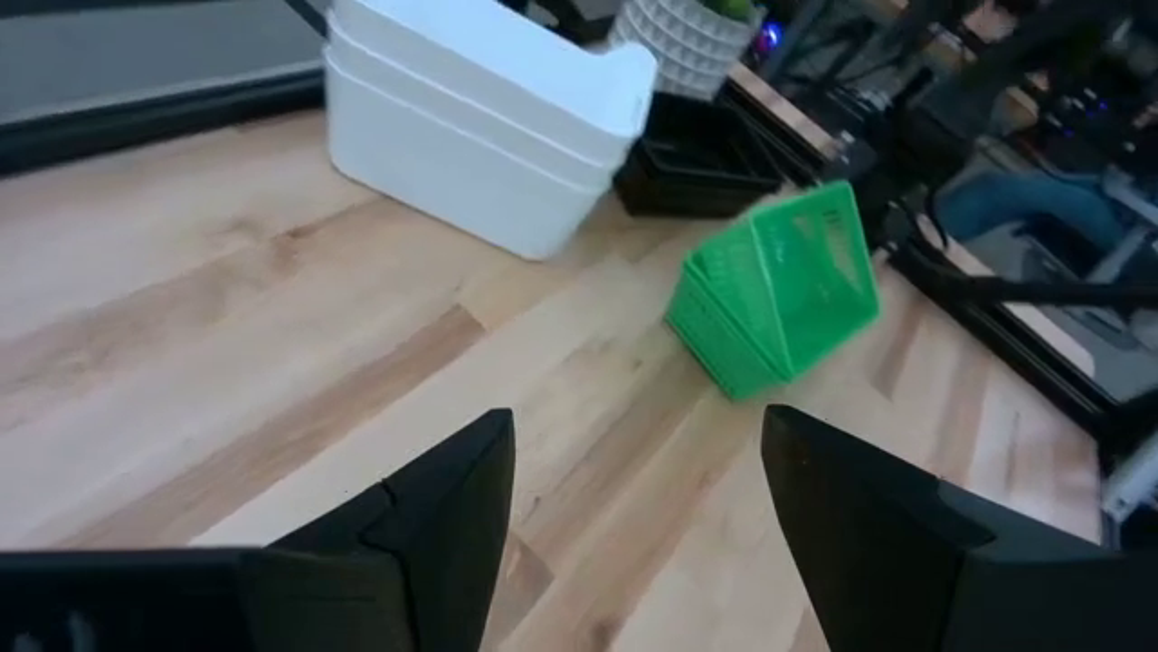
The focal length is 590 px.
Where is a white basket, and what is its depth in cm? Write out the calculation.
Pixel: (404, 153)
Edges: (327, 108), (575, 229)
Apparent size = √((575 − 327)² + (229 − 108)²) = 276 px
Physical size ≈ 17.7 cm
Depth = focal length × physical size / apparent size = 590 × 17.7 / 276 = 37.8 cm
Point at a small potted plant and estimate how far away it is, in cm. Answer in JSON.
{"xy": [697, 33], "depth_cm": 56.7}
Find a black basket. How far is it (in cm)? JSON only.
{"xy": [721, 180], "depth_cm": 50.9}
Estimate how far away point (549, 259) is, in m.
0.450
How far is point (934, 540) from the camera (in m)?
0.061
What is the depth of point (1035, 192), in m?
1.910
